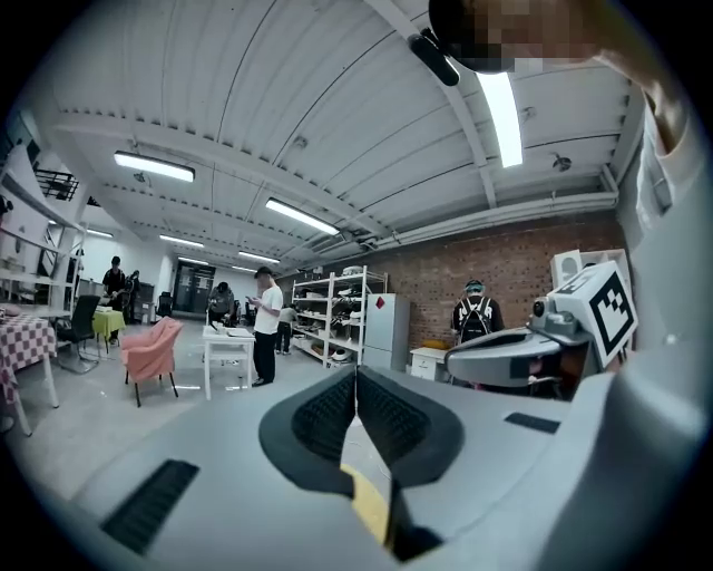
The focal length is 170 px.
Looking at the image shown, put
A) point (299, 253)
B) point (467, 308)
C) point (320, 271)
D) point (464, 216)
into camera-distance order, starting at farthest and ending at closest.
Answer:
point (299, 253) > point (320, 271) > point (464, 216) > point (467, 308)

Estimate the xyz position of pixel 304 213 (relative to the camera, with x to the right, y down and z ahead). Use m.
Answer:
(-0.730, -1.011, 2.271)

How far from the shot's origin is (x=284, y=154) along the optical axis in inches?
62.62

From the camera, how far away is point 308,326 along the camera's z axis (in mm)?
4329

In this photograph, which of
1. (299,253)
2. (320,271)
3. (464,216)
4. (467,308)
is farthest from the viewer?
(299,253)

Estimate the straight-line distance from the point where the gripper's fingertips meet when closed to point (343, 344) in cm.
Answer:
311.9

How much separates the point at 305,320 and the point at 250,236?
2.814 metres

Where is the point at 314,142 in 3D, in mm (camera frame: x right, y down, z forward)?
(-430, -1501, 1449)

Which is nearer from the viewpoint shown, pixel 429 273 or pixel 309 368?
pixel 429 273

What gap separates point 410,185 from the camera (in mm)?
2020

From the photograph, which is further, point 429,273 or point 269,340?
point 429,273

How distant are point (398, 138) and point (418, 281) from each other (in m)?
2.158

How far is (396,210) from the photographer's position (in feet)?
8.637

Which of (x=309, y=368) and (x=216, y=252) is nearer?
(x=309, y=368)

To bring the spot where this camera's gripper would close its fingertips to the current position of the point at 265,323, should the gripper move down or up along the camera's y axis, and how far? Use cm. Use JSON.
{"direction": "down", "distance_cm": 46.1}

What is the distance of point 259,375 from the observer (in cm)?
198.2

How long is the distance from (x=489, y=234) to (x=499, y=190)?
2.150 feet

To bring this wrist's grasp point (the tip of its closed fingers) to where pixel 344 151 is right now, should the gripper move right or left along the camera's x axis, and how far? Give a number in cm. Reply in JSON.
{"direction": "left", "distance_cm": 12.3}

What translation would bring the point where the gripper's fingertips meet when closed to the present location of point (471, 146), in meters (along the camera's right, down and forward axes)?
(1.042, -1.290, 0.971)

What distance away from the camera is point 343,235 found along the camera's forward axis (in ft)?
10.744

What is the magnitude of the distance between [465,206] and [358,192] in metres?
1.687

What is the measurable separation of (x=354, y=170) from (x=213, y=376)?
3.562 meters

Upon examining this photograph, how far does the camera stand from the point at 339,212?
8.133 feet

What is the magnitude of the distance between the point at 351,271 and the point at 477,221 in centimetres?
226.2

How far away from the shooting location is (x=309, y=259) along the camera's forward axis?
18.277 feet

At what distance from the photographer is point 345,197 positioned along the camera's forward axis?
242.8 cm

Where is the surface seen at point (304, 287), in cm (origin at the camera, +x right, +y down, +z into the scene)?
(-151.6, 11.0, 491.0)
